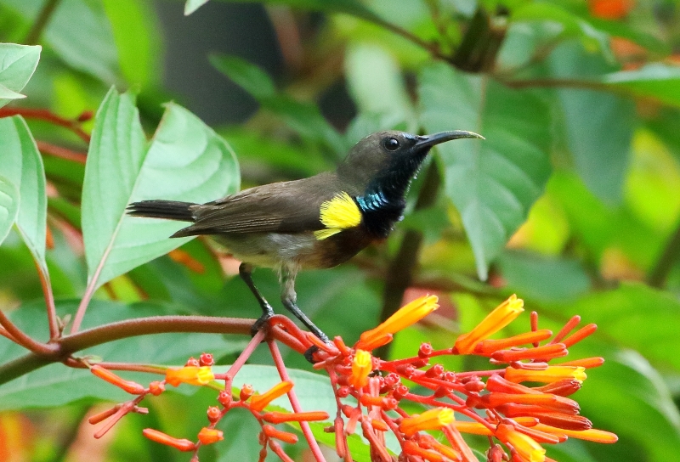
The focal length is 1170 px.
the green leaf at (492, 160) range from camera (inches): 14.7
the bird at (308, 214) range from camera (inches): 13.5
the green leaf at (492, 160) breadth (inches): 1.4
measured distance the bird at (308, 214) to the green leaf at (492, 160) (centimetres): 6.8
